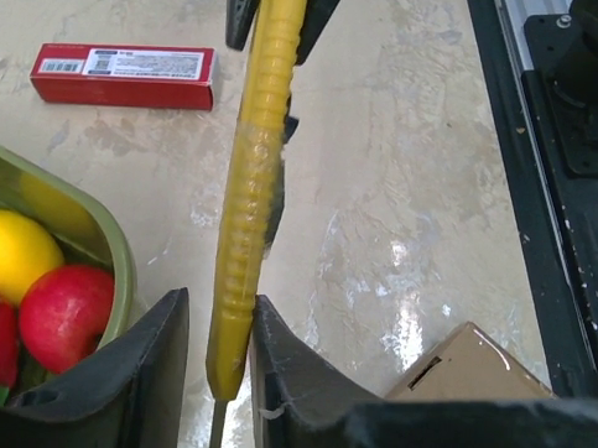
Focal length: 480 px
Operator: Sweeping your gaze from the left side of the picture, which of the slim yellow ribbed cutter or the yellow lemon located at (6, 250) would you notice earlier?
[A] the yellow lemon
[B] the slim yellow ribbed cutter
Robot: [A]
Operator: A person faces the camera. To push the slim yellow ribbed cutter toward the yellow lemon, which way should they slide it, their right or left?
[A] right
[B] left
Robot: [A]
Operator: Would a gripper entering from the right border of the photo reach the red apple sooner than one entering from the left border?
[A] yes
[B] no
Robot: [B]
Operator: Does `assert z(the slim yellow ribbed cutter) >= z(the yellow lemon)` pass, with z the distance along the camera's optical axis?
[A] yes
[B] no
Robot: [B]
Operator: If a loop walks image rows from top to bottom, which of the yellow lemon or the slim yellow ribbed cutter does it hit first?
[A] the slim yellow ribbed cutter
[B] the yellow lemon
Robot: [A]
